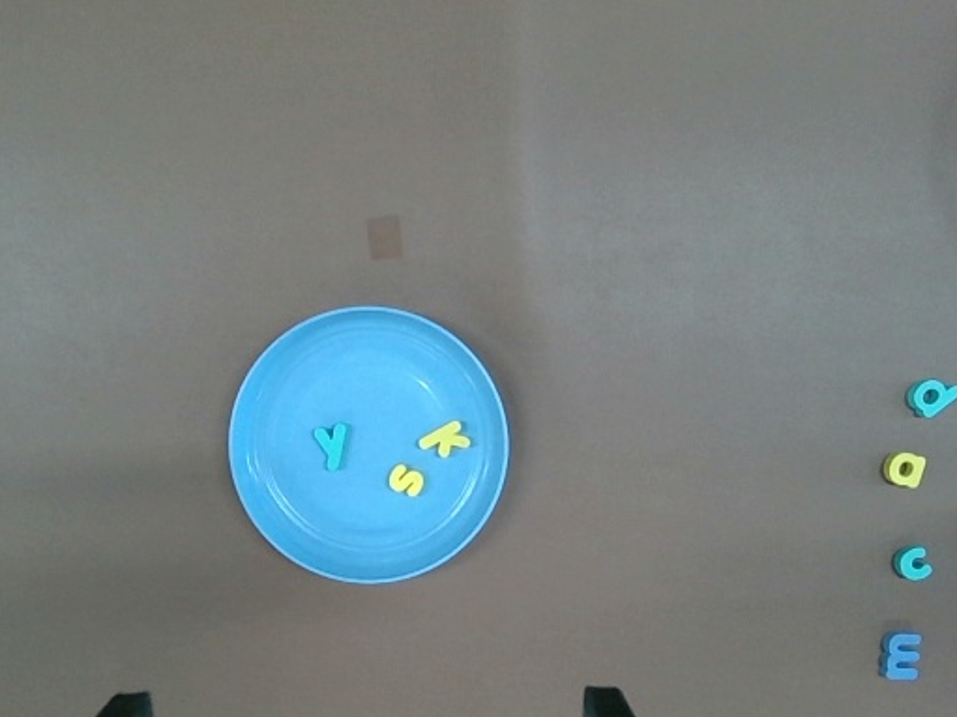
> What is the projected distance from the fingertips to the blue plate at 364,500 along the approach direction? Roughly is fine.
About 37 cm
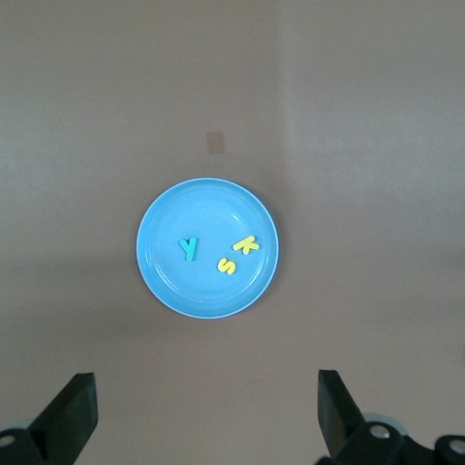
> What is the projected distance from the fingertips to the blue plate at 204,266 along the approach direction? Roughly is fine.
About 38 cm
